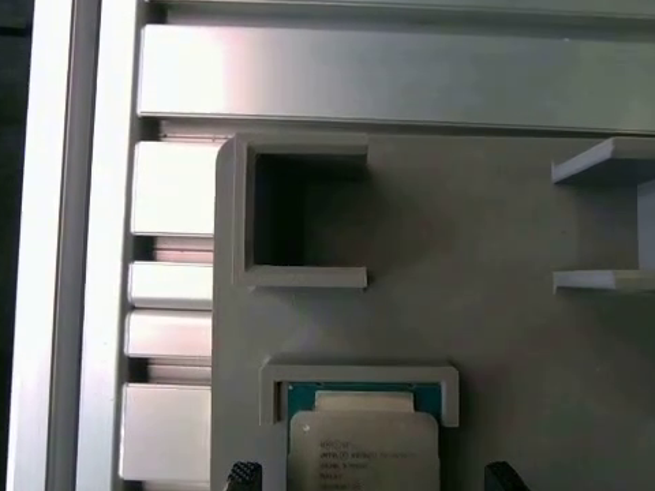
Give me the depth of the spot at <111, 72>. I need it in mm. It's roughly 182 millimeters from the lens.
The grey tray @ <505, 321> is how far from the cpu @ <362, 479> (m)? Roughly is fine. Looks like 0.07 meters.
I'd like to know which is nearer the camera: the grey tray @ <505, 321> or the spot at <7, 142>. Should be the grey tray @ <505, 321>.
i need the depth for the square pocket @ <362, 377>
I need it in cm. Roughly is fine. It's 16 centimeters away.
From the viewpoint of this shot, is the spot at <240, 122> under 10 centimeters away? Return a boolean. False
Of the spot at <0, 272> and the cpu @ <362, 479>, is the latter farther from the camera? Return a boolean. False
